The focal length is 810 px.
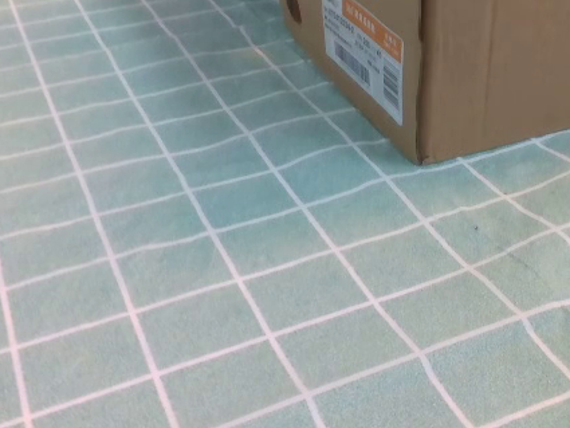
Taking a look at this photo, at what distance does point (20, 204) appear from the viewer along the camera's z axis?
41.7cm

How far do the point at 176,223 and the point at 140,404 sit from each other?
11.2 cm

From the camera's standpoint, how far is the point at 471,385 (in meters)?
0.300

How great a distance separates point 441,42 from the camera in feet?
1.251

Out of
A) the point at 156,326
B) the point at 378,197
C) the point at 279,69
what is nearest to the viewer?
the point at 156,326

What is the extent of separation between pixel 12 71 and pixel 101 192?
0.548ft

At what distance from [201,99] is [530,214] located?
0.703ft

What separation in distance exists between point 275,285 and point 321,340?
1.54 inches

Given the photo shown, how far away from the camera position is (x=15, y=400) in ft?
1.024

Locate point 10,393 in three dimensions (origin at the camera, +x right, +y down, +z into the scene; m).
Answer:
(-0.103, 0.068, 0.315)

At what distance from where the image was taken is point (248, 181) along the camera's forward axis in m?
0.421

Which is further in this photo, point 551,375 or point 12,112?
point 12,112

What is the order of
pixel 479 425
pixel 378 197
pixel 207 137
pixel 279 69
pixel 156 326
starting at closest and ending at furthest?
pixel 479 425 < pixel 156 326 < pixel 378 197 < pixel 207 137 < pixel 279 69

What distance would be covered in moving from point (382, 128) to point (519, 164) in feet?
0.254

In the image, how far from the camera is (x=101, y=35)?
584 millimetres

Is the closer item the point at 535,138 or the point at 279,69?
the point at 535,138

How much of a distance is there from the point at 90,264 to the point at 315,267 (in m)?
0.102

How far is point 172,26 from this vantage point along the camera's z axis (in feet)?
1.938

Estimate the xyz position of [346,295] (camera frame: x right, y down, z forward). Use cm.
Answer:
(2.6, 3.5, 34.5)

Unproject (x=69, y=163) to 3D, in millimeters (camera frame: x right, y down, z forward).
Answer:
(-116, -28, 446)

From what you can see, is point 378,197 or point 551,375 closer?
point 551,375

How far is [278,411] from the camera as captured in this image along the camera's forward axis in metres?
0.298

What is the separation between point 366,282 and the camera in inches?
13.82
